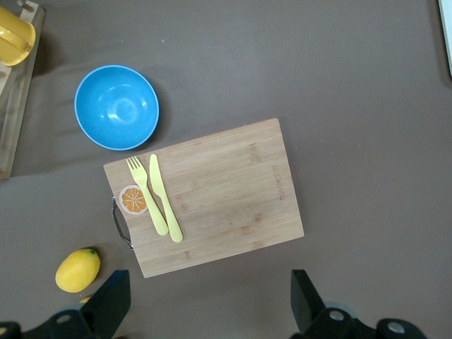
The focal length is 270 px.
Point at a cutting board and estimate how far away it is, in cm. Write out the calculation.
Pixel: (228, 179)
Edges: (125, 220), (291, 176)
Size in pixels = sqrt((291 - 125)^2 + (220 - 176)^2) = 172 px
Real size: about 32.1 cm
Distance from the camera = focal length * real size / size in pixels = 270 * 32.1 / 172 = 50.4 cm
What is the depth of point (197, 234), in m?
0.526
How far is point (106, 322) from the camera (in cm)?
12.3
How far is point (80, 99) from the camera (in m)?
0.439
